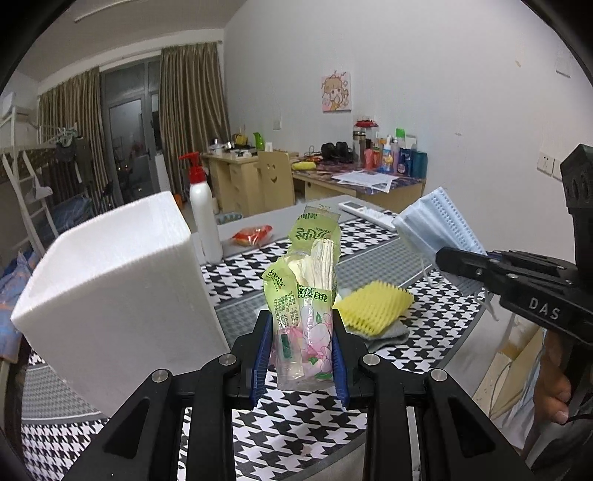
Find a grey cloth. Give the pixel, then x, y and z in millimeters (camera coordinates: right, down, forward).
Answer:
(389,335), at (101, 86, 228)

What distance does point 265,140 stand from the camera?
2360mm

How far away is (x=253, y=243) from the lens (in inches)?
17.26

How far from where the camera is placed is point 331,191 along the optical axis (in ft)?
3.076

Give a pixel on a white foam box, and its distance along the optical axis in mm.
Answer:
(122, 292), 113 mm

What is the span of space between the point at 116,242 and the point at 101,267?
4.0 cm

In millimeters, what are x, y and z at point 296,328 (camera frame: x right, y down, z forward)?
(-1, 32, 99)

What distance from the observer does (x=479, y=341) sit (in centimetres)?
21.5

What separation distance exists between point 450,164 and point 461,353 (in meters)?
1.067

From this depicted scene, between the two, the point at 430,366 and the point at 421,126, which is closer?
the point at 430,366

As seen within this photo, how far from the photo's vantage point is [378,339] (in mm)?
235

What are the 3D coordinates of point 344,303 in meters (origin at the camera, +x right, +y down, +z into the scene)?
(0.053, 0.052, 0.255)

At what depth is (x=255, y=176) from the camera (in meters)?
1.793

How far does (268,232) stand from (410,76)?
120.6 centimetres

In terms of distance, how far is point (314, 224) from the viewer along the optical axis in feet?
0.428

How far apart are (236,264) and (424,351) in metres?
0.322

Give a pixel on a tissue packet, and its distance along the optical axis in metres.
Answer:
(307, 292), 0.105 metres

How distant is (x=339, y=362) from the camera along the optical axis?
0.082 metres

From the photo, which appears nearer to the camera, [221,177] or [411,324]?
[411,324]

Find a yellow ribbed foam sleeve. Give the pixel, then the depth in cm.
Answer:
[374,305], 24.7 cm

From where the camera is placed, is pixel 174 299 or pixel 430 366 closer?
pixel 174 299
